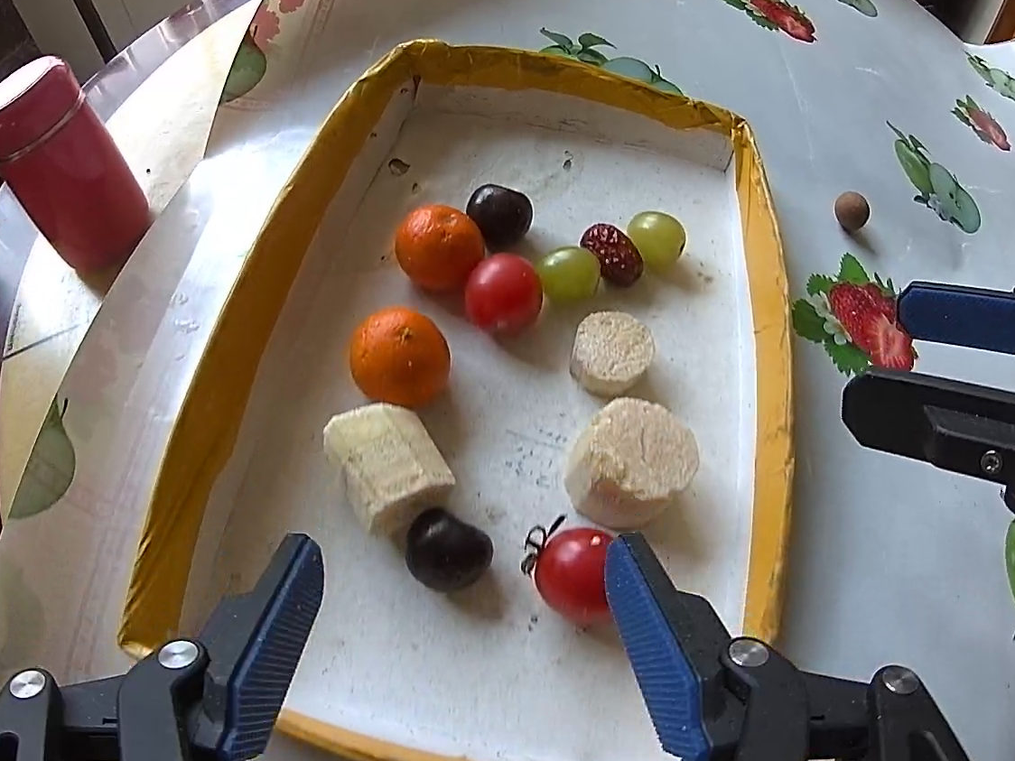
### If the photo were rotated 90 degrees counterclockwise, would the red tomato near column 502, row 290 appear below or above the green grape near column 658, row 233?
below

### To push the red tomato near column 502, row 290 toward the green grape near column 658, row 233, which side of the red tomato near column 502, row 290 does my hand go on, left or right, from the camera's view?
left

